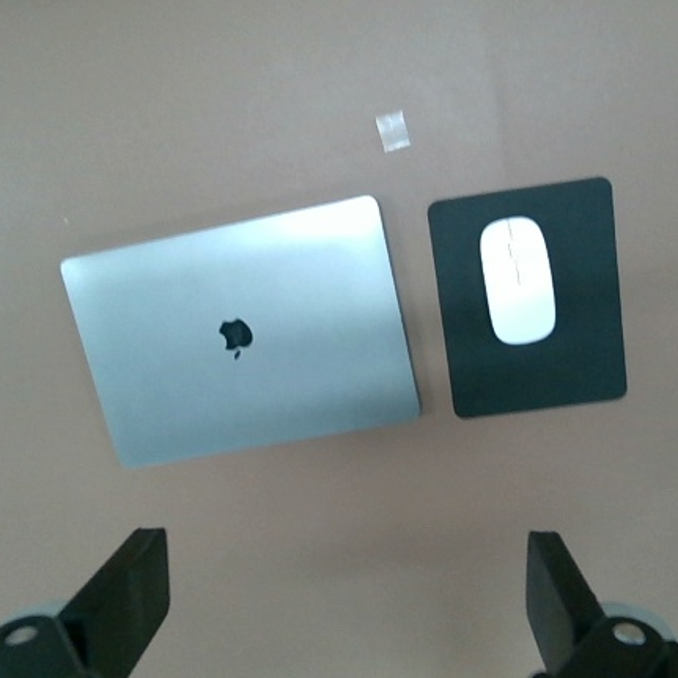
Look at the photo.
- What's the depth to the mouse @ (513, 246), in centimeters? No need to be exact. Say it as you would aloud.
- Fifty-five centimetres
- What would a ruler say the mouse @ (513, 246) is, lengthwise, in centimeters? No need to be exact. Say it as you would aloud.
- Twelve centimetres
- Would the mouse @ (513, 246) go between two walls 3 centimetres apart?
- No
